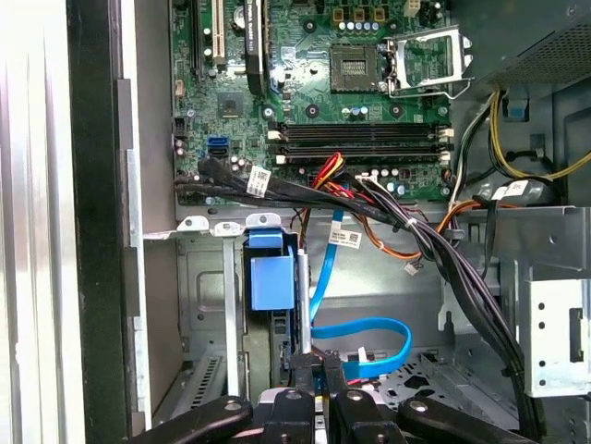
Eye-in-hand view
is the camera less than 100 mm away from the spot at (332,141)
nope
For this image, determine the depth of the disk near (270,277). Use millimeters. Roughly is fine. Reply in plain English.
From the lens, the disk near (270,277) is about 181 mm away.
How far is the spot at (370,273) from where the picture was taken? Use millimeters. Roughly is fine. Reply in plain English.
The estimated depth of the spot at (370,273) from the camera is 344 mm.
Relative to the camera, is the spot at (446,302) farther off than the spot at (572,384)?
yep
